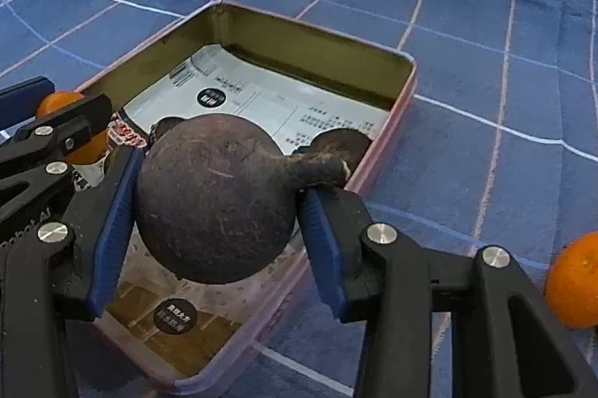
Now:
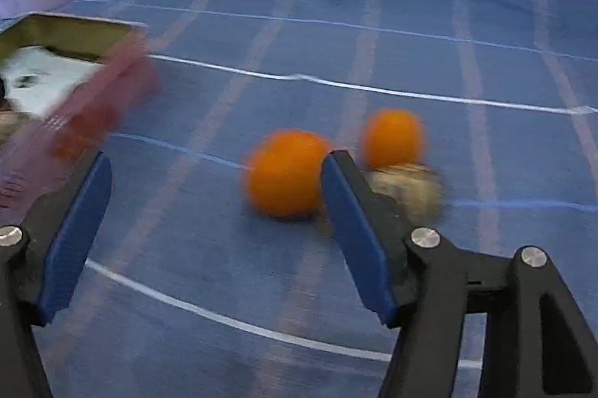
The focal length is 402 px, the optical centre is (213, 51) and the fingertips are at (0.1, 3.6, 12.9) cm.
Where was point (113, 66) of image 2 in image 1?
[392, 118]
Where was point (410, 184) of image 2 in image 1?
out of view
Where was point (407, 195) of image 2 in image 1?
out of view
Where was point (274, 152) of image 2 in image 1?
[595, 265]
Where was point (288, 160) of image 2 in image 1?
out of view
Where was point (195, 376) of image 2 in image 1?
out of view
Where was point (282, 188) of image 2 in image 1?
out of view
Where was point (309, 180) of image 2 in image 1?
out of view
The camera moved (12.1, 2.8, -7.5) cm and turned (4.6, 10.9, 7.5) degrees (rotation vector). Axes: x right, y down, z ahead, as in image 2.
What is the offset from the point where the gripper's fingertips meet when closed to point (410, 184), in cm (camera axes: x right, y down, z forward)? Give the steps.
Match in image 1: out of view, so can't triangulate
Depth ~ 16.2 cm
Right of the camera ~ 9.1 cm
Down from the camera ~ 6.1 cm
Offset = (right, down, depth) - fingertips = (9.1, 6.1, 16.2) - (0.1, 3.6, 12.9) = (9.0, 2.5, 3.3) cm
If I closed now, would that point be between the fingertips? no
